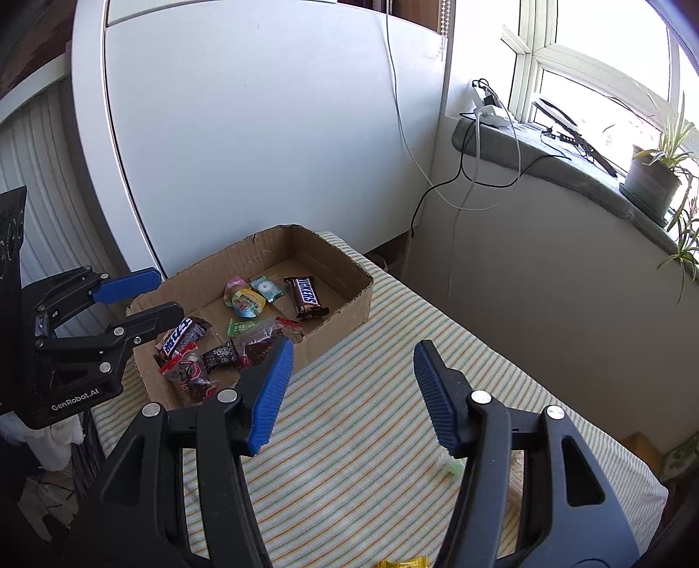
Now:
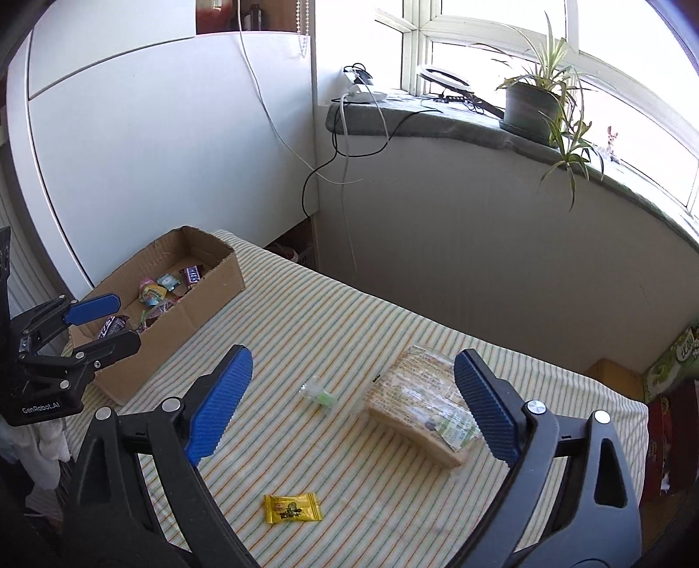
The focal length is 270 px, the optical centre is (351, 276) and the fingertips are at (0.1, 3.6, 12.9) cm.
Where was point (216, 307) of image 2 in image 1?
[334, 340]
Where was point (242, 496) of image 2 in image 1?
[351, 560]
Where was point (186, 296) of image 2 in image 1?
[315, 331]
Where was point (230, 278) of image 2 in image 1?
[360, 311]
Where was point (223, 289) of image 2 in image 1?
[349, 322]
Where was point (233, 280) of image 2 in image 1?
[362, 312]
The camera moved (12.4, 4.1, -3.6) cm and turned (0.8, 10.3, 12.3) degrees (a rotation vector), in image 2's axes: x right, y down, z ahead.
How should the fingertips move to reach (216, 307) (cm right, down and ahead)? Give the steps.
Match in image 1: (334, 340)
Lens distortion: too large to triangulate
Estimated depth ≈ 31.8 cm
Right of the camera ≈ -17.6 cm
Down from the camera ≈ 4.1 cm
Offset = (right, down, depth) - fingertips = (-17.6, 4.1, 31.8) - (0.1, 3.6, 12.9) = (-17.7, 0.5, 18.9) cm
Is that point where the fingertips would close? no
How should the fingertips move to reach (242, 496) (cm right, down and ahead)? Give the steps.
Match in image 1: (351, 560)
Lens distortion: too large to triangulate
Estimated depth ≈ 16.2 cm
Right of the camera ≈ -9.6 cm
Down from the camera ≈ 19.3 cm
Offset = (right, down, depth) - fingertips = (-9.6, 19.3, 16.2) - (0.1, 3.6, 12.9) = (-9.7, 15.7, 3.3) cm
Is that point where the fingertips would close? no
